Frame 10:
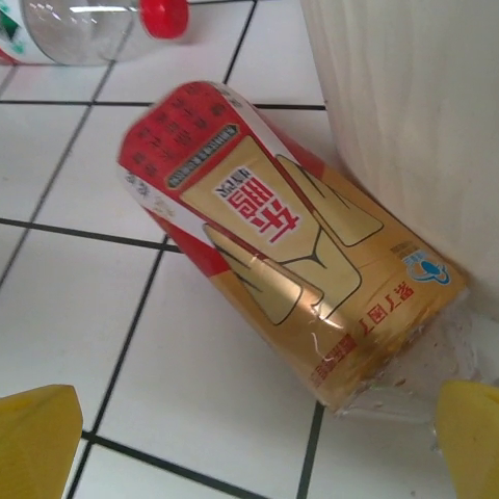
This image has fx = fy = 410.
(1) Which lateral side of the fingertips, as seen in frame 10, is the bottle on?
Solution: left
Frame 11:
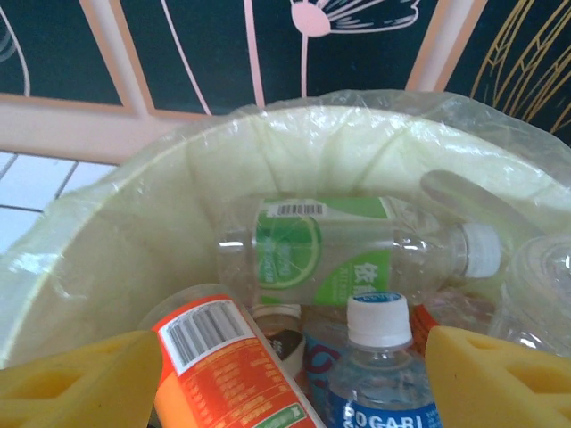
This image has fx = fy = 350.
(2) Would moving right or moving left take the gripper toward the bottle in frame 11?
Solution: right
